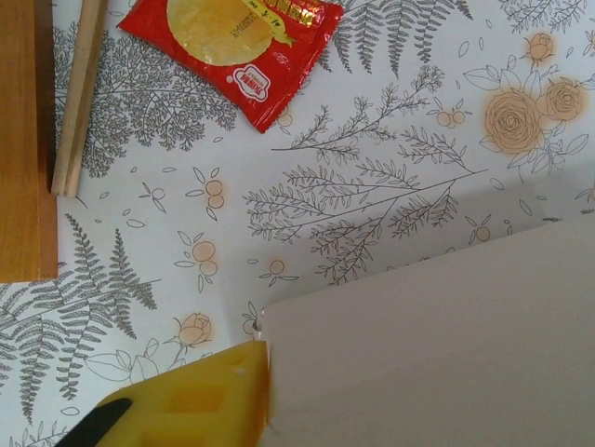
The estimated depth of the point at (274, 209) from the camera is 8 inches.
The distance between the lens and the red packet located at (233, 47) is 8 inches.
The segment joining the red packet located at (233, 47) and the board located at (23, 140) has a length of 5 inches.
